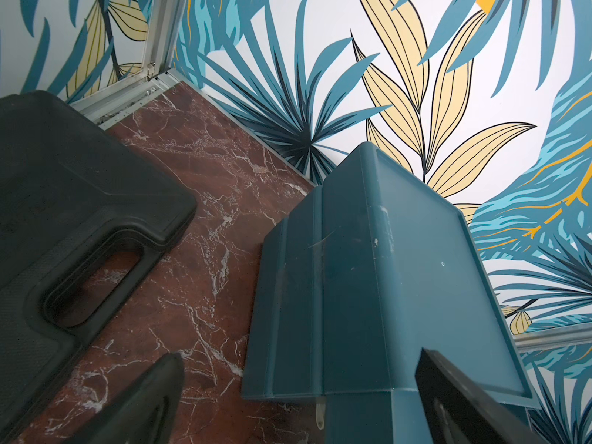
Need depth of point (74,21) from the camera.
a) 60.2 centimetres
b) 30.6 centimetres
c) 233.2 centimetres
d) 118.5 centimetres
b

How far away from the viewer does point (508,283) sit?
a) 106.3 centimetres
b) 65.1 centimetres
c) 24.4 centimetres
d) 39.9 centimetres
b

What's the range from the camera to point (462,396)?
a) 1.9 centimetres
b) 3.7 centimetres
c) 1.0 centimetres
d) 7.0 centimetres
d

